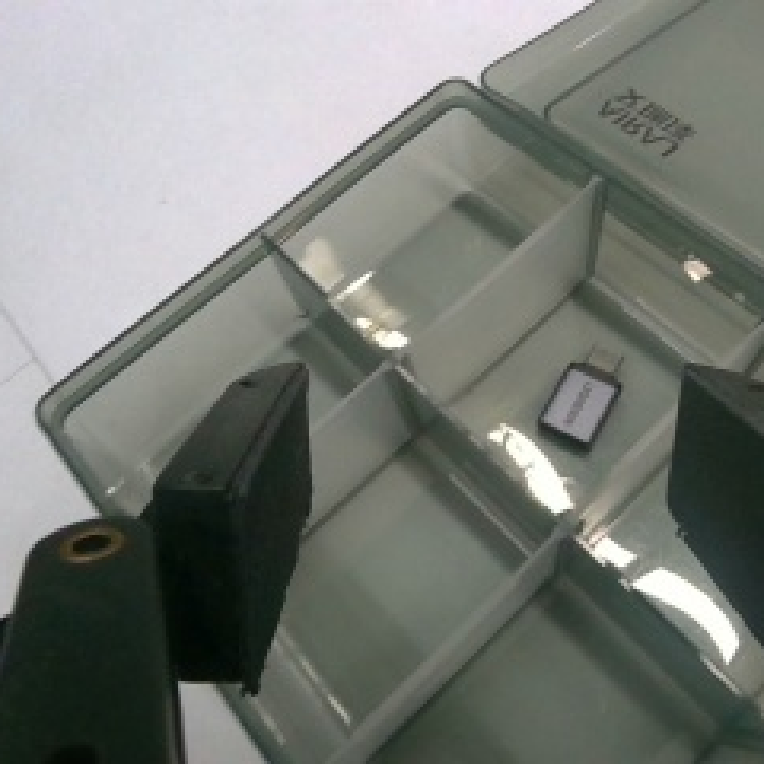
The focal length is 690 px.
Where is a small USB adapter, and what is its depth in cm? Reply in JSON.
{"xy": [580, 399], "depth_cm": 17.0}
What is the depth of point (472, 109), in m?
0.175
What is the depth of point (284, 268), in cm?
16.6
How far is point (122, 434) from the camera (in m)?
0.171
